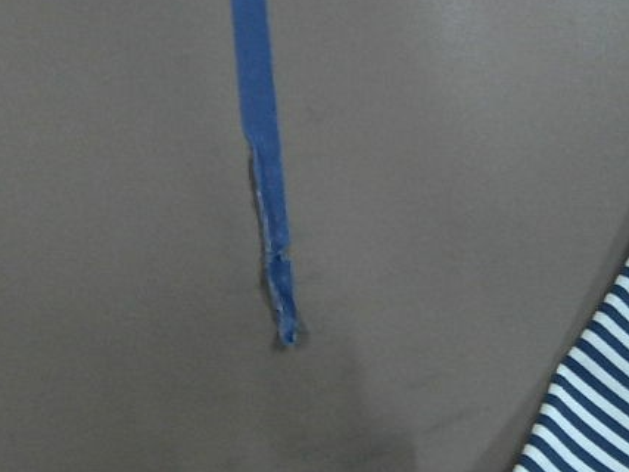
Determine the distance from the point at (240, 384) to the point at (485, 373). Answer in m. approximately 0.068 m
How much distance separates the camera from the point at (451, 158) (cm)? approximately 19.8 cm
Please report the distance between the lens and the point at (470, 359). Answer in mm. approximately 191 mm
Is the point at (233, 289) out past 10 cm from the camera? yes
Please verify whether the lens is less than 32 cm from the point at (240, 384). yes
